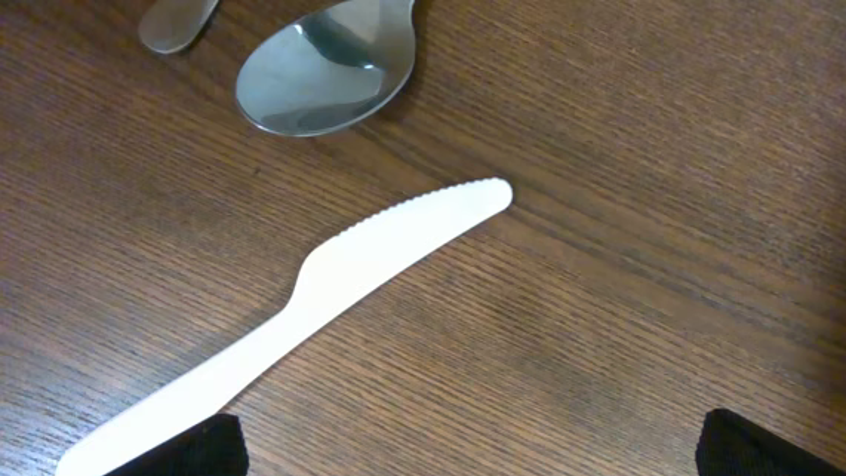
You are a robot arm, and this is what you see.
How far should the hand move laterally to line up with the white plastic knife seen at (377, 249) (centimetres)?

left: 3.2 centimetres

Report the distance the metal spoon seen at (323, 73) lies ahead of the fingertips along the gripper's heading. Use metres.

~0.090 metres

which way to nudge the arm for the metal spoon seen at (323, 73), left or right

left

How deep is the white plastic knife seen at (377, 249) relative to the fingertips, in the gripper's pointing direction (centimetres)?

~7.6 centimetres

